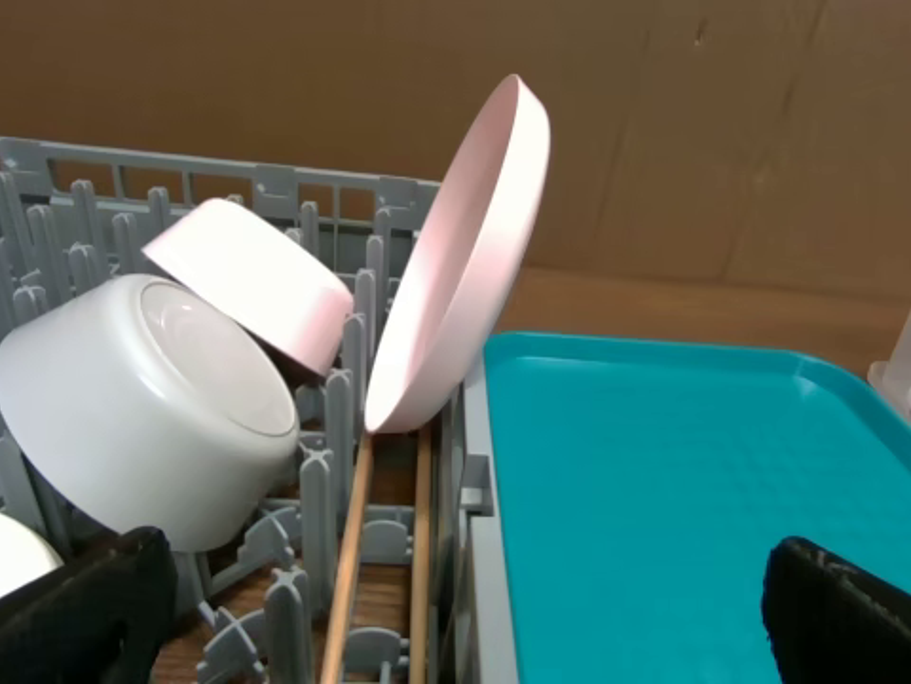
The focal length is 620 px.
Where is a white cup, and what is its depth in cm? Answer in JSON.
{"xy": [143, 396], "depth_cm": 20.1}
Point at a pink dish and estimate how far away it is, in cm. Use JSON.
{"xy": [456, 314], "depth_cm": 22.4}
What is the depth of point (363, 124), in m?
0.544
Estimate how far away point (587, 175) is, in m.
0.574
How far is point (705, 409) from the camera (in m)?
0.432
